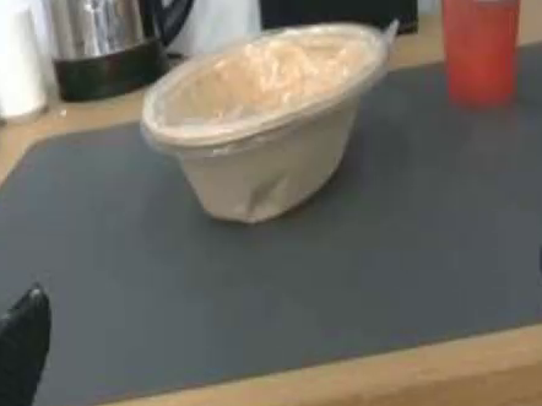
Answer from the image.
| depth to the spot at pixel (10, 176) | 563 millimetres |
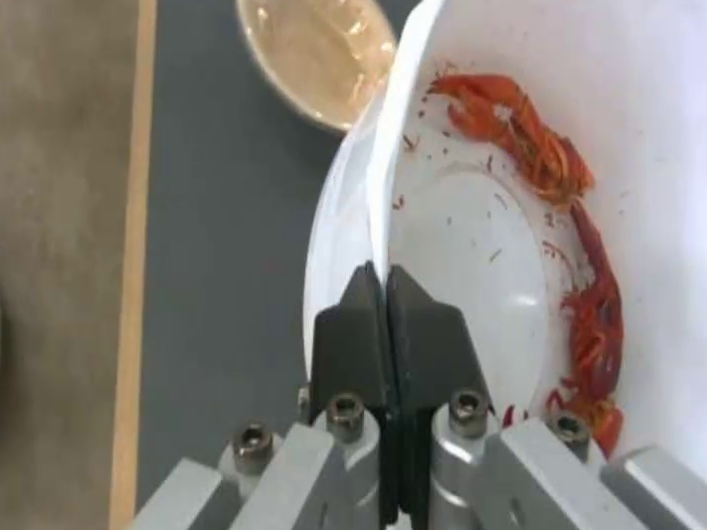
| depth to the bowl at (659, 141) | 229 millimetres |
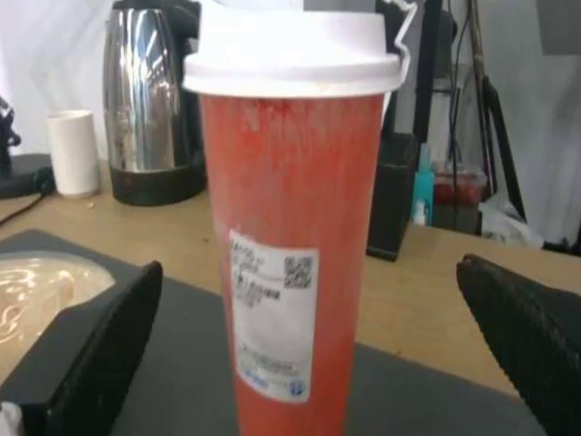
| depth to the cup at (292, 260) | 144 millimetres |
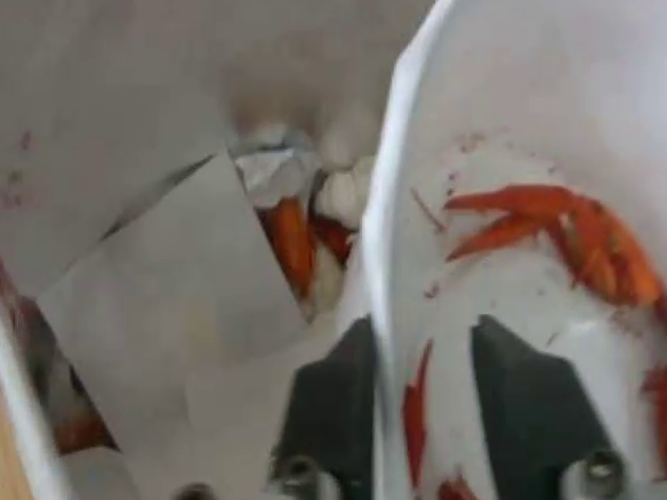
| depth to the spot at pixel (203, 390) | 377 millimetres |
